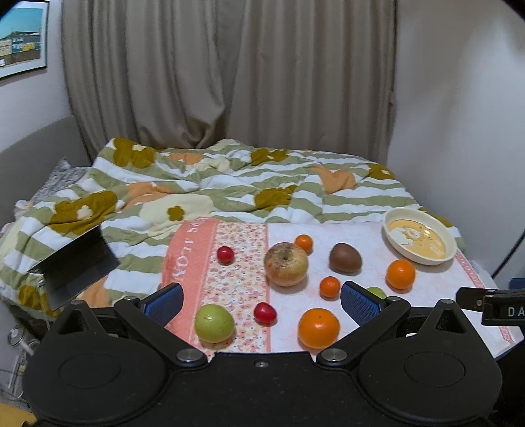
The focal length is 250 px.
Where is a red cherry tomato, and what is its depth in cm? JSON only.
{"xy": [264, 313], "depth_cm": 33.6}
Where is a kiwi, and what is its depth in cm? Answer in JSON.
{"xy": [345, 258], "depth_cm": 41.4}
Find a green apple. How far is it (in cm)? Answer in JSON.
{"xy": [214, 323], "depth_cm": 29.6}
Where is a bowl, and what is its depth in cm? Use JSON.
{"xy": [450, 246], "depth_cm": 44.9}
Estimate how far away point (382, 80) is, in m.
1.220
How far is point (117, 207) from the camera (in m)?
0.897
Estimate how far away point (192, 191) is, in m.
1.030
